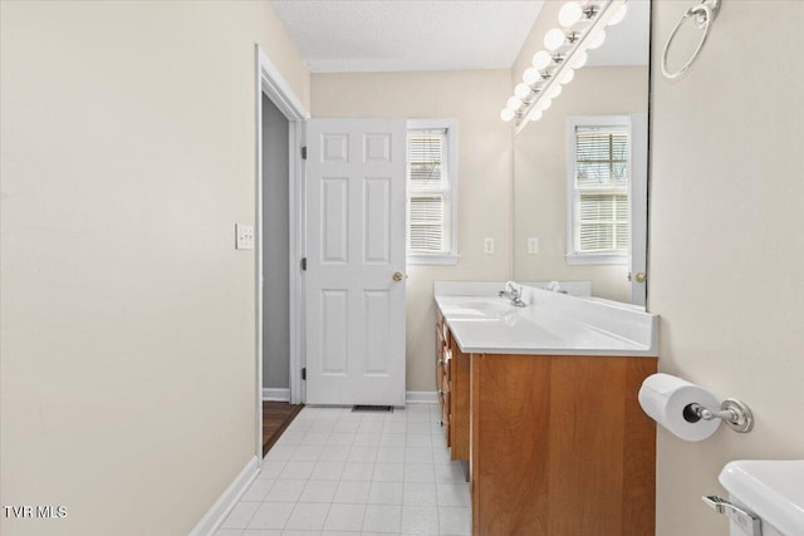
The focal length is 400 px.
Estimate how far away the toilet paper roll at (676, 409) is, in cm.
100.0
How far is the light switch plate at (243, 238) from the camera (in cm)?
186.2
